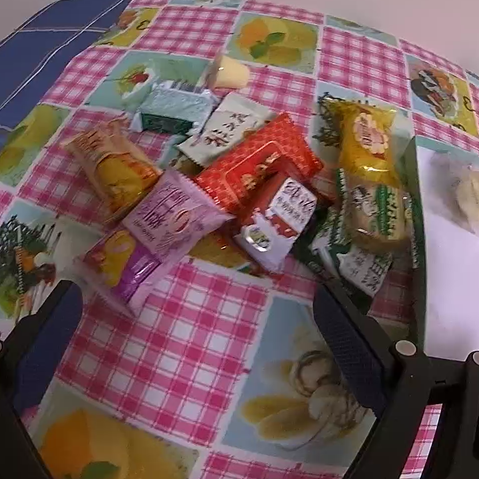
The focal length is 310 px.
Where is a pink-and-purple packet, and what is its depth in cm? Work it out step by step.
Pixel: (176, 214)
Edge pixels: (101, 293), (201, 189)
Size in pixels = sqrt((201 - 101)^2 + (293 - 189)^2) = 144 px
Actual size ≈ 10.2 cm
Distance = focal length * actual size / size in pixels = 310 * 10.2 / 144 = 22.0 cm
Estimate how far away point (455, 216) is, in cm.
21.9
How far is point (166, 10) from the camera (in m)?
0.421
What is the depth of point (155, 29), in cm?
40.3
